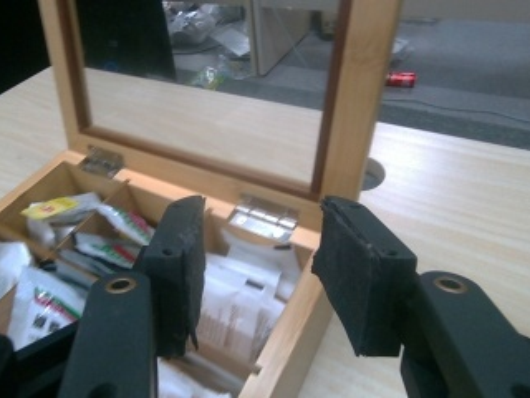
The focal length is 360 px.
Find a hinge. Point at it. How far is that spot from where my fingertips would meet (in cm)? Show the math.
Where the fingertips would meet: pixel (258, 220), depth ~ 11.2 cm
Hinge: pixel (267, 219), depth ~ 21.1 cm
Ahead = object depth - fingertip depth = 21.1 - 11.2 = 9.9 cm
Right of the fingertips ~ 1.3 cm
Down from the fingertips ~ 0.6 cm
Distance = sqrt(ahead**2 + right**2 + down**2) = sqrt(9.9**2 + 1.3**2 + 0.6**2) = 10.0 cm
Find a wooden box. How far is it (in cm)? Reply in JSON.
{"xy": [211, 150], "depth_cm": 23.0}
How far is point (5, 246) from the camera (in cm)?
23.3
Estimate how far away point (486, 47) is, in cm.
170.8
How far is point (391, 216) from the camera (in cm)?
29.3
